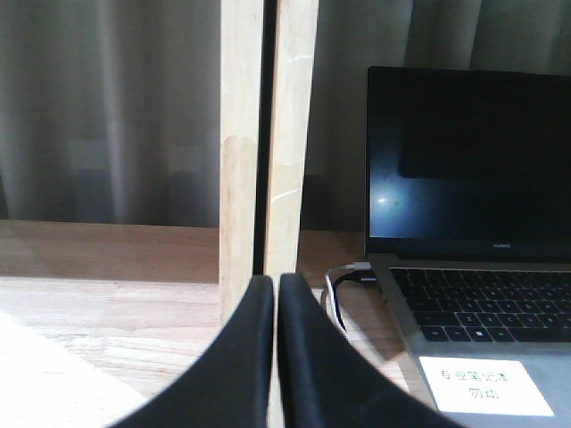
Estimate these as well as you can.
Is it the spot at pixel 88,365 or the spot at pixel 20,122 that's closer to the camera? the spot at pixel 88,365
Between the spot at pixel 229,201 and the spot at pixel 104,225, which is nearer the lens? the spot at pixel 229,201
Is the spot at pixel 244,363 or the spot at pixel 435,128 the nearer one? the spot at pixel 244,363
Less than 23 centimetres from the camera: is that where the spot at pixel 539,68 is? no
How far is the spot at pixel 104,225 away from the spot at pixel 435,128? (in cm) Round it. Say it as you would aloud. thirty-eight centimetres
